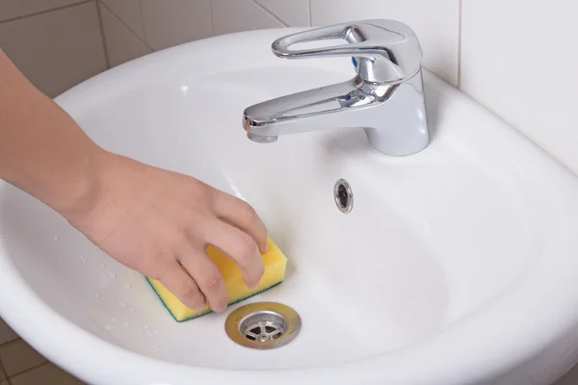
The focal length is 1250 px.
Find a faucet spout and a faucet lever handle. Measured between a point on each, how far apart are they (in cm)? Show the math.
Faucet spout: pixel (353, 97), depth ≈ 93.5 cm
Faucet lever handle: pixel (365, 46), depth ≈ 89.8 cm
Difference in the image plane ≈ 3.5 cm
Depth difference = 93.5 - 89.8 = 3.7 cm
Total distance = √(difference in the image plane² + depth difference²) = √(3.5² + 3.7²) = 5.1 cm
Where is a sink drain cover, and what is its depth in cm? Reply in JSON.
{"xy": [263, 325], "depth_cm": 99.6}
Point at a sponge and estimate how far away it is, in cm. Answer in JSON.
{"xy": [229, 280], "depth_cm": 97.8}
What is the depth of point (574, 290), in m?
0.785
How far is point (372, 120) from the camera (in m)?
0.943
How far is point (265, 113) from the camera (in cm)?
92.9
